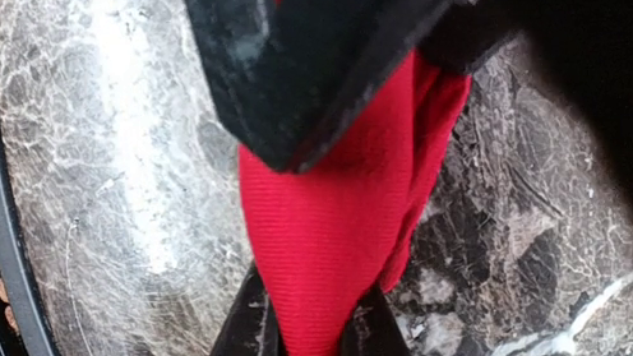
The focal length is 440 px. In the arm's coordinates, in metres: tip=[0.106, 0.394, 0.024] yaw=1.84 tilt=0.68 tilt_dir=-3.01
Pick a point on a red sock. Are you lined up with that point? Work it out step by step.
Red sock: at (332, 227)
Spot straight below the gripper: (306, 272)
Gap right in the picture ≈ 0.002 m
Gap up in the picture ≈ 0.013 m
Picture right, in the arm's axes = (cos(yaw), sin(yaw)) = (cos(1.84), sin(1.84)) = (-0.266, 0.964)
Picture up, in the arm's axes = (-sin(yaw), cos(yaw)) = (-0.964, -0.266)
Move = gap right · picture right + gap up · picture up = 0.002 · (-0.266, 0.964) + 0.013 · (-0.964, -0.266) = (-0.013, -0.002) m
Target = tip + move = (0.106, 0.394) + (-0.013, -0.002) = (0.093, 0.392) m
Distance to move = √((-0.013)² + (-0.002)²) = 0.013 m
Lined up (within 0.02 m)? 0.013 < 0.02, so yes
